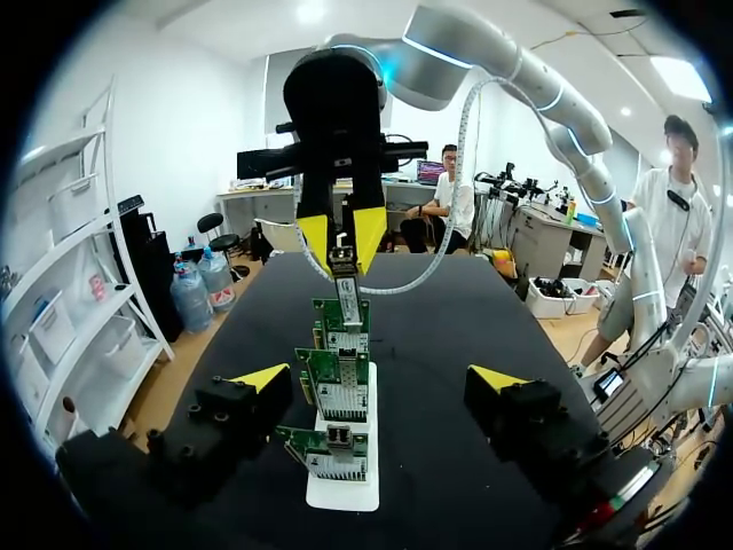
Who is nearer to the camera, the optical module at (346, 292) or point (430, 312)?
Should be the optical module at (346, 292).
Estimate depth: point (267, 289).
Maybe 53.7 cm.
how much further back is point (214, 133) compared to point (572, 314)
It's 25.1 cm deeper.
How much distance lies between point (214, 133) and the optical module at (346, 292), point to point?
Approximately 298.0 cm.
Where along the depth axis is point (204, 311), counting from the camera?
137.3 cm.
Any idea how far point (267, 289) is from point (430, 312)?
That's roughly 37.9 cm.
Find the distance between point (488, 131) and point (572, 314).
They're about 233.7 cm apart.
